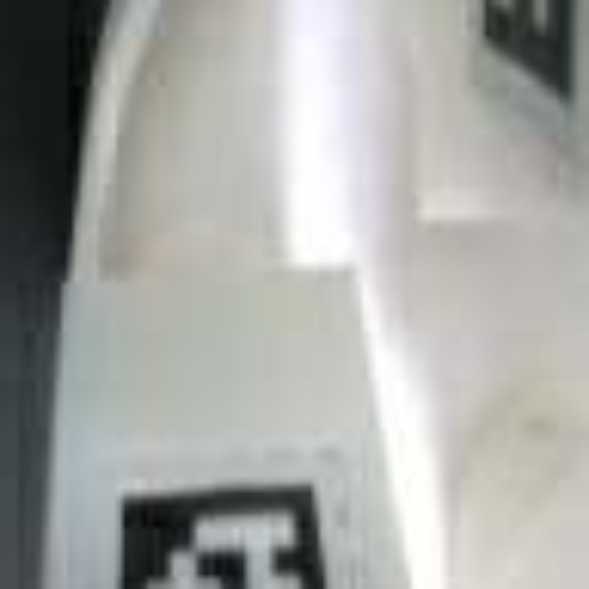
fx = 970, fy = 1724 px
Query: If I'm looking through this camera, how far away is point 3,119 in mm? No need to be exact. Leave out the unit.
Result: 137
Query: Need depth of point 15,487 from the camera. (Unit: mm) No need to be exact. Leave out the unit.
Result: 147
Query: distance camera point 27,518
(Unit: mm) No need to be exact. Leave out the unit.
Result: 148
